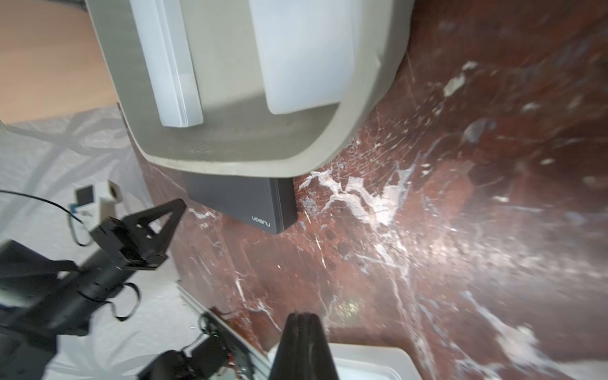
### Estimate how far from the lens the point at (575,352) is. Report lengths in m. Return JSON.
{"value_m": 0.107}

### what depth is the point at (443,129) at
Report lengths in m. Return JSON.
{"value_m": 0.117}

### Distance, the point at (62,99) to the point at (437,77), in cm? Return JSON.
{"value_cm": 59.1}

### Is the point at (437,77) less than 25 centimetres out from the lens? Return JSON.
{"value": true}

